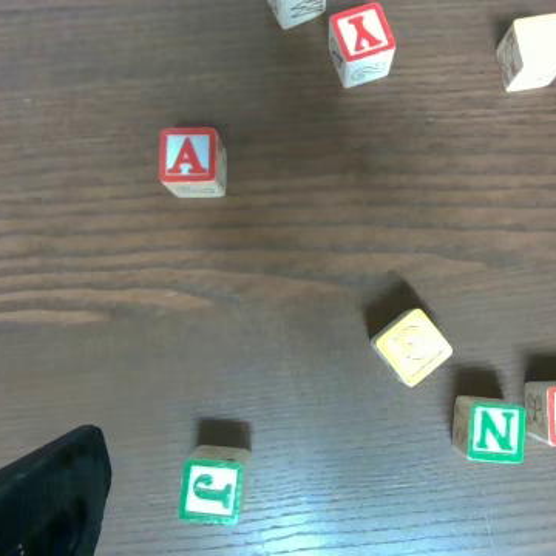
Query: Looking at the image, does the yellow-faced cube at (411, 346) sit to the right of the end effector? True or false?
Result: true
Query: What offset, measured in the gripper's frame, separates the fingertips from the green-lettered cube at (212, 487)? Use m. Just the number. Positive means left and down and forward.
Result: 0.064, 0.130, 0.106
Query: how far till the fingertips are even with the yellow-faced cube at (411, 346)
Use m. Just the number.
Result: 0.148
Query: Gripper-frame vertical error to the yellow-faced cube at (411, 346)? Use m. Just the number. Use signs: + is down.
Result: 0.074
